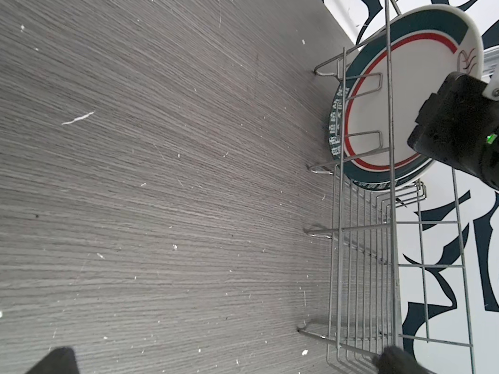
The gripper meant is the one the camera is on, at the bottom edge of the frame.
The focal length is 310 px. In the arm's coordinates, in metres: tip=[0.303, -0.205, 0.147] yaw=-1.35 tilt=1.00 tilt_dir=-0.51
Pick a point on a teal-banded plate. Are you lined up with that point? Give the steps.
Teal-banded plate: pixel (435, 34)
Spot straight below the gripper: (52, 317)
Gap right in the picture ≈ 0.320 m
Gap up in the picture ≈ 0.261 m
Picture right, in the arm's axes = (cos(yaw), sin(yaw)) = (cos(-1.35), sin(-1.35)) = (0.219, -0.976)
Picture up, in the arm's axes = (-sin(yaw), cos(yaw)) = (0.976, 0.219)
Move = gap right × picture right + gap up × picture up = 0.320 × (0.219, -0.976) + 0.261 × (0.976, 0.219) = (0.325, -0.255) m
Goal = tip + move = (0.303, -0.205) + (0.325, -0.255) = (0.628, -0.460) m
Length of the move = √(0.325² + (-0.255)²) = 0.413 m
Lined up (within 0.02 m)? 0.413 ≥ 0.02, so no
